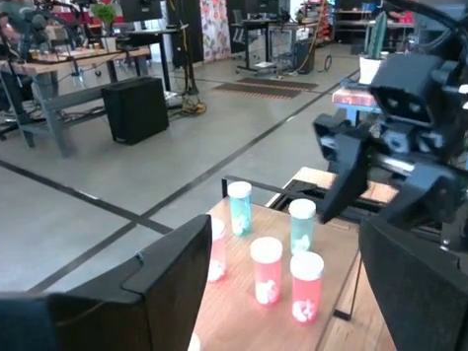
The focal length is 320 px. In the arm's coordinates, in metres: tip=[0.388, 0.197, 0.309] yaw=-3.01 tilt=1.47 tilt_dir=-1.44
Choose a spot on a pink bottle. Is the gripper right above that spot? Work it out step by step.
Pink bottle: at (307, 262)
Where the gripper would land: below the image
Error right in the image ≈ 0.022 m
Error up in the image ≈ 0.112 m
Image right, in the arm's axes = (cos(yaw), sin(yaw)) = (cos(-3.01), sin(-3.01)) = (-0.991, -0.131)
Image up, in the arm's axes = (-sin(yaw), cos(yaw)) = (0.131, -0.991)
Move = error right · image right + error up · image up = 0.022 · (-0.991, -0.131) + 0.112 · (0.131, -0.991) = (-0.007, -0.114) m
Target = tip + move = (0.388, 0.197) + (-0.007, -0.114) = (0.381, 0.083) m
Length of the move = √((-0.007)² + (-0.114)²) = 0.114 m
Lined up (within 0.02 m)? 0.114 ≥ 0.02, so no
